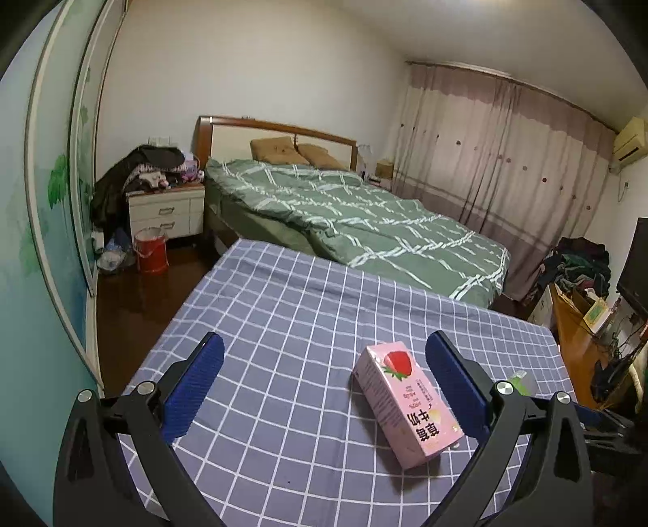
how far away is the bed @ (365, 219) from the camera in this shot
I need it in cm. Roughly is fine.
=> 139
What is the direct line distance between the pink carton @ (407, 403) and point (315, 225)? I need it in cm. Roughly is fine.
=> 98
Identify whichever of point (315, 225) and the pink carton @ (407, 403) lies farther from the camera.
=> point (315, 225)
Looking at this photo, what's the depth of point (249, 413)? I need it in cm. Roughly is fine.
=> 19
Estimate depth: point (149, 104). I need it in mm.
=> 1282
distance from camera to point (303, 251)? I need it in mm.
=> 1020
